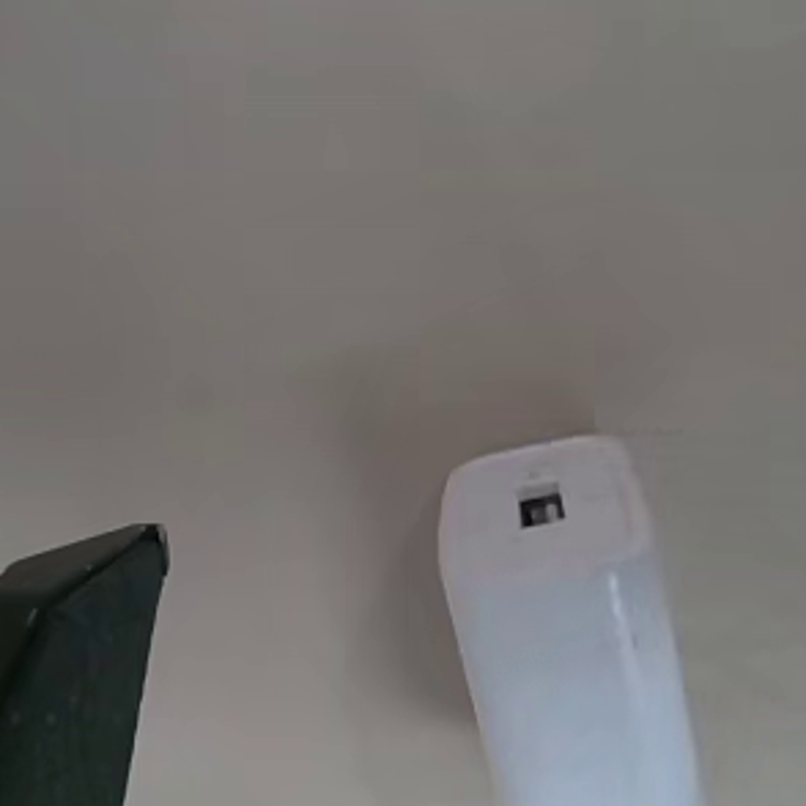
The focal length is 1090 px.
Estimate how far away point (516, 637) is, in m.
0.116
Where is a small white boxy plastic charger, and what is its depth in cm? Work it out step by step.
Pixel: (544, 533)
Edge pixels: (477, 717), (681, 675)
Size in pixels = √((681 - 477)² + (717 - 675)²) = 208 px
True size ≈ 2.3 cm
Distance from the camera = focal length · true size / size in pixels = 1090 · 2.3 / 208 = 12.1 cm
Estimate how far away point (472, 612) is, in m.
0.117
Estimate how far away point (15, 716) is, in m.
0.068
